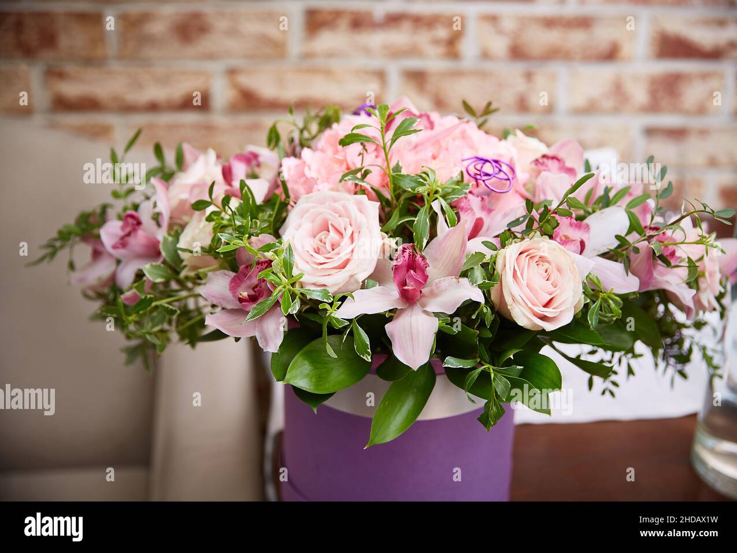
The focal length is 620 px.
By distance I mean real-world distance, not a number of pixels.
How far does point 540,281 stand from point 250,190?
198 millimetres

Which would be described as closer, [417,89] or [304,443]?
[304,443]

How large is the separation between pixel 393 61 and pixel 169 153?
45 centimetres

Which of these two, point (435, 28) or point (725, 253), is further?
point (435, 28)

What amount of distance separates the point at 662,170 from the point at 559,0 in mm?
831

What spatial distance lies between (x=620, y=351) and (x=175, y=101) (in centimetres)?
95

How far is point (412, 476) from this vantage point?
447 millimetres

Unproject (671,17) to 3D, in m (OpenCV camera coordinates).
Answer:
(0.58, -0.50, 1.18)

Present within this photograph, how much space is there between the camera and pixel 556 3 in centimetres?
115

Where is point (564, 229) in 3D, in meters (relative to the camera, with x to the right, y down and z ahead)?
(0.13, -0.03, 0.40)

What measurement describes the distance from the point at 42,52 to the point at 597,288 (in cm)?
108

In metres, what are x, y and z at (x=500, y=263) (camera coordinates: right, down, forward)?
(0.08, -0.01, 0.37)

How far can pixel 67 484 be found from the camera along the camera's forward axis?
2.39ft

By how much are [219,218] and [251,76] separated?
81 centimetres

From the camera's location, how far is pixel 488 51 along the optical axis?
117 centimetres

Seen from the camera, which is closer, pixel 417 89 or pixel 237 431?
pixel 237 431

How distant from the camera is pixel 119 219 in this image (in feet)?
1.76

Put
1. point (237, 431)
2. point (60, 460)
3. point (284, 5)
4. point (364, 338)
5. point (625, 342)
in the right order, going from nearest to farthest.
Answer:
point (364, 338)
point (625, 342)
point (237, 431)
point (60, 460)
point (284, 5)

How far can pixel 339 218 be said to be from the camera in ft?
1.25

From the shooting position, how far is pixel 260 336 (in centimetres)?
38

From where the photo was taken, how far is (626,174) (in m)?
1.07

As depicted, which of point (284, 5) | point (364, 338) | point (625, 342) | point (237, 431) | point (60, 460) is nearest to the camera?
point (364, 338)

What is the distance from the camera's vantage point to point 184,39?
1.10 metres
